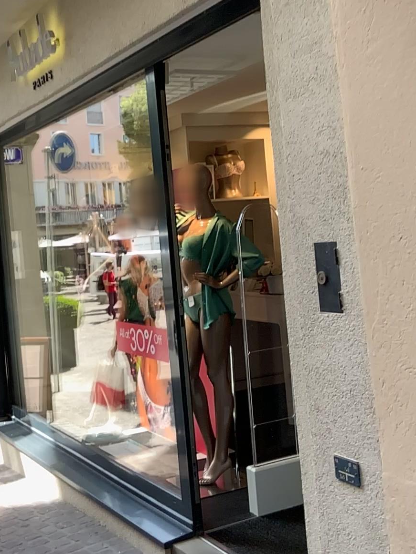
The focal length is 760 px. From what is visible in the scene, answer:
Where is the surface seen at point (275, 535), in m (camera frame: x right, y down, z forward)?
(0.30, 1.15, 3.48)

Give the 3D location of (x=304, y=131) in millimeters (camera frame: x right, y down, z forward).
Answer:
(288, -436, 2294)

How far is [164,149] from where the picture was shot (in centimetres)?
364

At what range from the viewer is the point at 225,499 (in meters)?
3.86

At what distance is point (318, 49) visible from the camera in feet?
7.16

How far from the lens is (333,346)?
2299 millimetres

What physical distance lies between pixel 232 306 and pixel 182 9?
1.78m

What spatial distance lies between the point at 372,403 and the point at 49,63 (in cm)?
265

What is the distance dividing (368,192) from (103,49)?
1926 millimetres

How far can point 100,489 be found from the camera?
4.53 m

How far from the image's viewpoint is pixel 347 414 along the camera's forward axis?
2.27 m

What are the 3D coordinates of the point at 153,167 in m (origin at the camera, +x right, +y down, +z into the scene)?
(-0.26, -0.52, 3.59)

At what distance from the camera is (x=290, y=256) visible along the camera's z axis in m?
2.43

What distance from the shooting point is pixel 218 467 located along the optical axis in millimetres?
4228

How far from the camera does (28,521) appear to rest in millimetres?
4293

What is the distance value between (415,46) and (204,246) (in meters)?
2.36
